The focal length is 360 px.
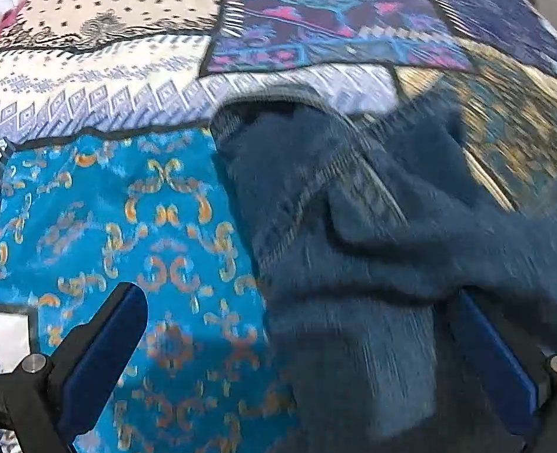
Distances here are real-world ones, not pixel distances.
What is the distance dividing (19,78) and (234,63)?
7.47 inches

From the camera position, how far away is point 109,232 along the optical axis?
0.201 m

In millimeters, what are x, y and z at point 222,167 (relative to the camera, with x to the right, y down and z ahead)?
(-32, -33, 201)

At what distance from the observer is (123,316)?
0.315 feet

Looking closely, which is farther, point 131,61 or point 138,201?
point 131,61

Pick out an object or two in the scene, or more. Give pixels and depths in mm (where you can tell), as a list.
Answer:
- folded blue denim jacket [414,253]
- patchwork bedspread [132,229]: 203 mm

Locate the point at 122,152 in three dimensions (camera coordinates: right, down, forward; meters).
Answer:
(-0.093, -0.042, 0.198)

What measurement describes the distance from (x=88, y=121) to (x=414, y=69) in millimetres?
218

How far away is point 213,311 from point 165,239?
0.163 feet

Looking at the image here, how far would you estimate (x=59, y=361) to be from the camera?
0.071 meters

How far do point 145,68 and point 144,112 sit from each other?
5.4 cm

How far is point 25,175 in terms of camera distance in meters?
0.192

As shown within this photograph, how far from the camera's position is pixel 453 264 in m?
0.104

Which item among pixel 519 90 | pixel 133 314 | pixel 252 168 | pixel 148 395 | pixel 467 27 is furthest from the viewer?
pixel 467 27

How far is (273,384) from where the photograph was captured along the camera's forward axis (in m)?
0.193

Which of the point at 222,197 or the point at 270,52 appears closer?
the point at 222,197

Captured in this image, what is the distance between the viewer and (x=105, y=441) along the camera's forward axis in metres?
0.180

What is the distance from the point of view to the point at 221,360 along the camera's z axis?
0.647ft
